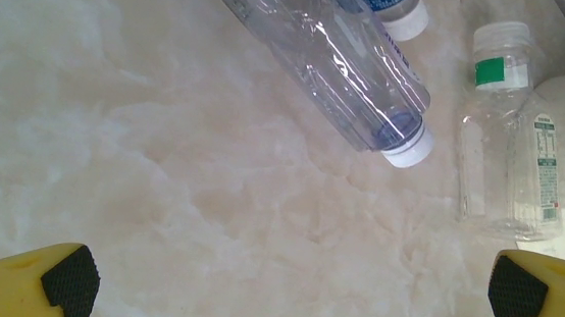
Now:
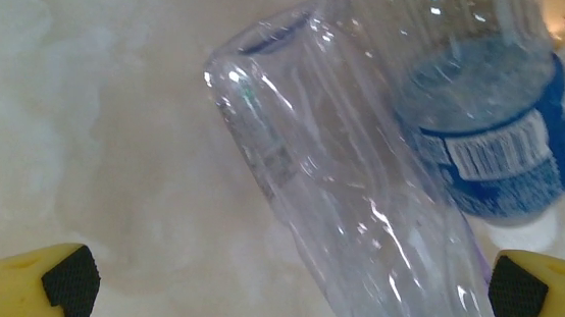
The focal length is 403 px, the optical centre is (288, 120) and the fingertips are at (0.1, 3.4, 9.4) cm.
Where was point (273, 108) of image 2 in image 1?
out of view
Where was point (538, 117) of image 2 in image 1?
out of view
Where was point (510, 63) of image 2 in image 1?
out of view
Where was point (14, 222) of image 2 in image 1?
[81, 67]
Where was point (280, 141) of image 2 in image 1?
out of view
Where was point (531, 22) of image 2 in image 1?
out of view
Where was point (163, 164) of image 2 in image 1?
[166, 15]
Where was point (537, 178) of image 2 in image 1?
out of view
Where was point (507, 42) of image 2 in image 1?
out of view
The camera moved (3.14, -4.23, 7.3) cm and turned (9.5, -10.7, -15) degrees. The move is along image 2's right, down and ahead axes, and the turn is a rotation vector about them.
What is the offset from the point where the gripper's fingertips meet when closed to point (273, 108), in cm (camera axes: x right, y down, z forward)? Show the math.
Match in image 1: out of view, so can't triangulate
Depth by eye ≈ 15.8 cm
Right of the camera = (x − centre x) × depth ÷ focal length = (273 − 288) × 15.8 ÷ 403 = -0.6 cm
Down from the camera = (y − centre y) × depth ÷ focal length = (108 − 120) × 15.8 ÷ 403 = -0.5 cm
Offset = (right, down, depth) − fingertips = (-0.6, -0.5, 15.8) − (0.1, 3.4, 9.4) = (-0.7, -3.9, 6.4) cm
Would closing now pinch that exact spot? no
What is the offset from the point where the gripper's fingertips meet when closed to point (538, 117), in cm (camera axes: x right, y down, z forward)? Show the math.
Match in image 1: out of view, so can't triangulate
Depth by eye ≈ 12.4 cm
Right of the camera = (x − centre x) × depth ÷ focal length = (538 − 288) × 12.4 ÷ 403 = 7.7 cm
Down from the camera = (y − centre y) × depth ÷ focal length = (117 − 120) × 12.4 ÷ 403 = -0.1 cm
Offset = (right, down, depth) − fingertips = (7.7, -0.1, 12.4) − (0.1, 3.4, 9.4) = (7.6, -3.5, 3.0) cm
Would closing now pinch that exact spot? no
